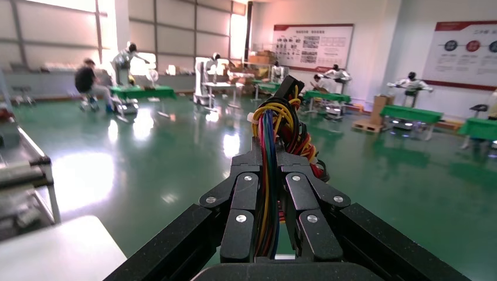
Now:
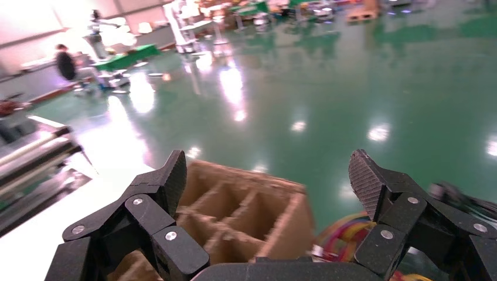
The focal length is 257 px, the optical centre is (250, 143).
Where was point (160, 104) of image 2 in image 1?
[156, 143]
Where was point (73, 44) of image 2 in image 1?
[101, 63]
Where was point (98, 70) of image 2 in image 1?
[112, 93]
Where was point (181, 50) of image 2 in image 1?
[195, 100]
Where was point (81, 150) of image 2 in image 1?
[48, 184]
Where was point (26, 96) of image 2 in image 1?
[32, 92]
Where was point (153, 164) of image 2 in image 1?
[123, 209]
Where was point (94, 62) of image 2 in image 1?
[111, 85]
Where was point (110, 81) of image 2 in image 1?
[118, 106]
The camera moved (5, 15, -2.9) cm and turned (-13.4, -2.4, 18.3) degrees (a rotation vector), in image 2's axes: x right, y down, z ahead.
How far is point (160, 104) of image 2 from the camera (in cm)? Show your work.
Match in image 1: (156, 143)
Lens distortion: small
With the camera's turn undone = (156, 143) rotated by (13.4, 2.4, -18.3) degrees = (162, 112)
Parallax in y = 112 − 104 = 8 px, too small to triangulate
Depth ≈ 380.0 cm
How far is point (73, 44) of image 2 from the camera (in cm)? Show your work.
Match in image 1: (101, 63)
Lens distortion: small
With the camera's turn undone = (101, 63) rotated by (13.4, 2.4, -18.3) degrees = (75, 50)
Parallax in y = 50 − 44 = 6 px, too small to triangulate
Depth ≈ 587.2 cm
